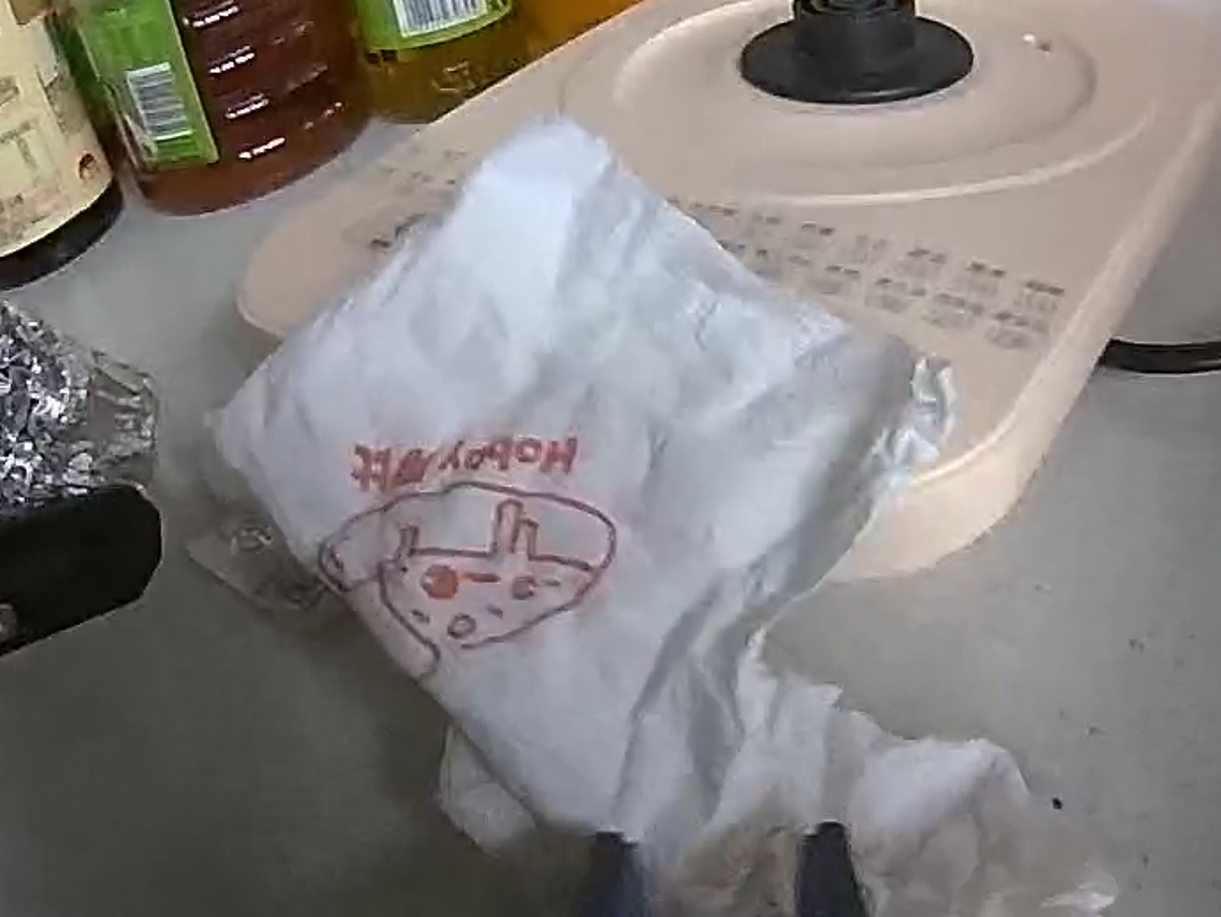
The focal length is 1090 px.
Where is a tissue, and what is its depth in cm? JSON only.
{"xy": [898, 845], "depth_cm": 12.8}
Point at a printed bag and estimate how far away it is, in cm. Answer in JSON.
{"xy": [561, 464], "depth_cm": 14.1}
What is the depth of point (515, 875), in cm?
13.9
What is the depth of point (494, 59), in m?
0.307
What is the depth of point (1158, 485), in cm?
17.8
